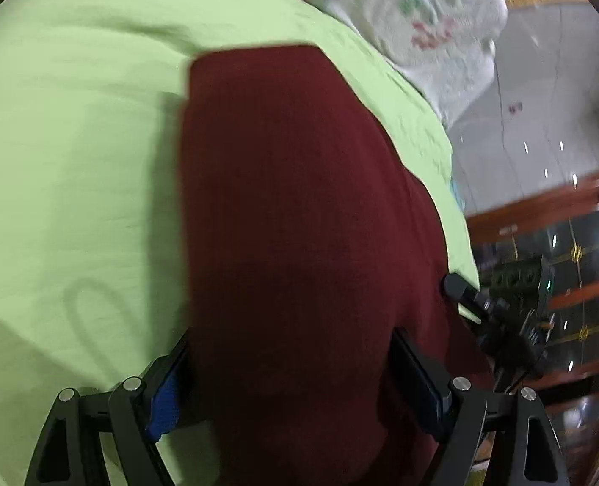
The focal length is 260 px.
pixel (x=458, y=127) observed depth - 1.174 meters
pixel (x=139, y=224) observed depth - 0.100 meters
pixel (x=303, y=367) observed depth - 0.082 meters
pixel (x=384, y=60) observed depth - 0.386 meters
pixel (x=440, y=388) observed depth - 0.066 meters
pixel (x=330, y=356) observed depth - 0.083 meters
